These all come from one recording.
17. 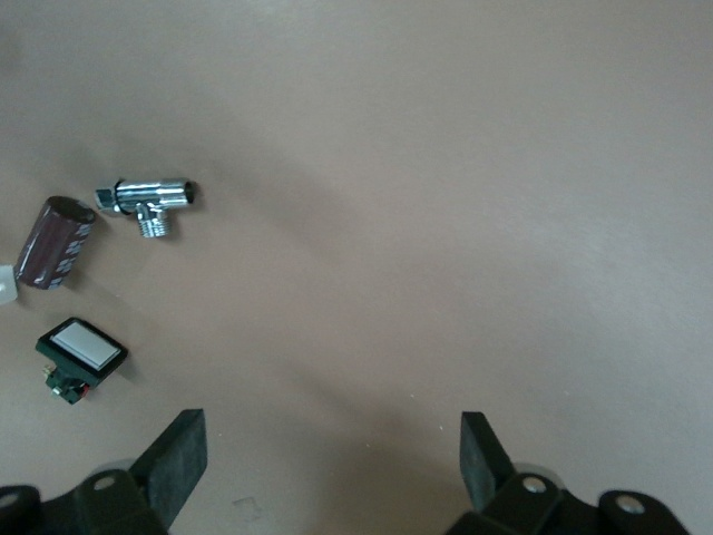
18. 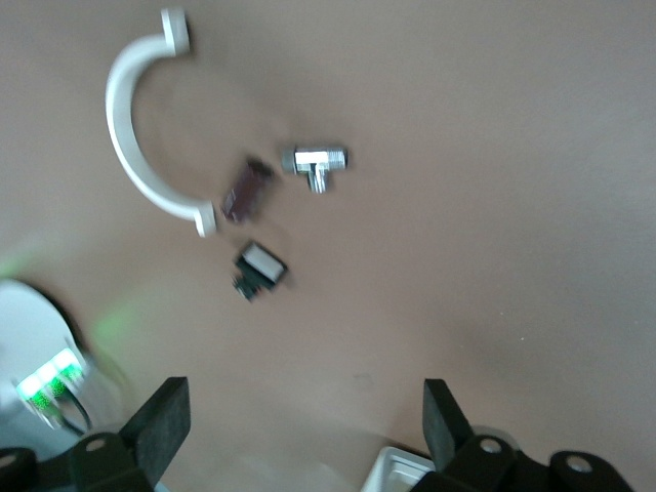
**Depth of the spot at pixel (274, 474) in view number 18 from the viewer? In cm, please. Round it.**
61

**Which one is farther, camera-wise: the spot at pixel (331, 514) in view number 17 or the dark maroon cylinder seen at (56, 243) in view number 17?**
spot at pixel (331, 514) in view number 17

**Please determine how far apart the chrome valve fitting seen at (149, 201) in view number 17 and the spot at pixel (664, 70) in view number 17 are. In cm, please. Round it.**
32

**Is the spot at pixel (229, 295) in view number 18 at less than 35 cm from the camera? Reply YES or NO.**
NO

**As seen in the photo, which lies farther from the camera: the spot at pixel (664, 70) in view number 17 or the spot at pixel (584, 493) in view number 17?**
spot at pixel (584, 493) in view number 17

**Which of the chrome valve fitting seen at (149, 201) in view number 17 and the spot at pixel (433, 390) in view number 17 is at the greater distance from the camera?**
spot at pixel (433, 390) in view number 17

